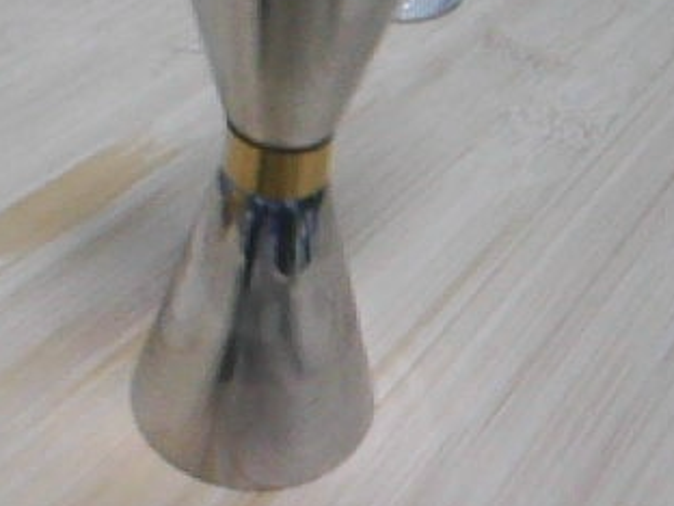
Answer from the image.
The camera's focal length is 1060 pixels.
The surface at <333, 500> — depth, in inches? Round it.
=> 7
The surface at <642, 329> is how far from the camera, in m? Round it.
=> 0.21
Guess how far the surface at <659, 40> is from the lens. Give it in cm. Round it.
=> 29
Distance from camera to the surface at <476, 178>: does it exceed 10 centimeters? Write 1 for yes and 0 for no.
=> 1
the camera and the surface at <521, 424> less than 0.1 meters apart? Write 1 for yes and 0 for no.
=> 0
